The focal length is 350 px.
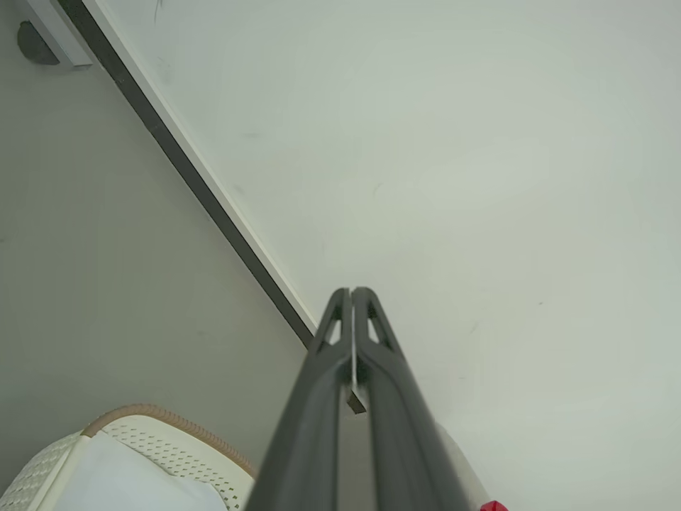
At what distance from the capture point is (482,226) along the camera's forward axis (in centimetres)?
71.0

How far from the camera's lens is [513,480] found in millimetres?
1120

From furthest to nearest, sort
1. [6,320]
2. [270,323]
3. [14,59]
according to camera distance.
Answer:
[270,323]
[14,59]
[6,320]

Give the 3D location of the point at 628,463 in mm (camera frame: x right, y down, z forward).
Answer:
(901, 651, 994)

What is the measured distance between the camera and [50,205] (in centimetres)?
49.2

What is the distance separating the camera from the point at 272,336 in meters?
0.846

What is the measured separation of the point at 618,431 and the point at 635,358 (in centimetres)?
29.9

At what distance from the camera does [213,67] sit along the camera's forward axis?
64.1 centimetres

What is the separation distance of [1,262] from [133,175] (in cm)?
28.3

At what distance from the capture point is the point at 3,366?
0.378 m

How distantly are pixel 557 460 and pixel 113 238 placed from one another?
1.348 metres

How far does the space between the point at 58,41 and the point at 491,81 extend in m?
0.679

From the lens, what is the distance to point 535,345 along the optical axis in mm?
834

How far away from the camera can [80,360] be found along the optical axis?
452 millimetres

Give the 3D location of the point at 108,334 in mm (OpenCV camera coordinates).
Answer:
(-341, 117, 501)

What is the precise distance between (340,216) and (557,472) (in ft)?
3.652

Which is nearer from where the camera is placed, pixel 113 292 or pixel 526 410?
pixel 113 292

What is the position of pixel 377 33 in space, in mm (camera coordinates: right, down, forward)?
(61, -367, 578)

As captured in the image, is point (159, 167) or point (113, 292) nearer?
point (113, 292)

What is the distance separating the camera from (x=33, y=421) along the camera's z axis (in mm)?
382

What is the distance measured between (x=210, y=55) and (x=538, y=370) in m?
1.027

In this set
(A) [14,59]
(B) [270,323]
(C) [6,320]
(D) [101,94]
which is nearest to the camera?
(C) [6,320]

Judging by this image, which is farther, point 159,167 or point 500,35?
point 159,167
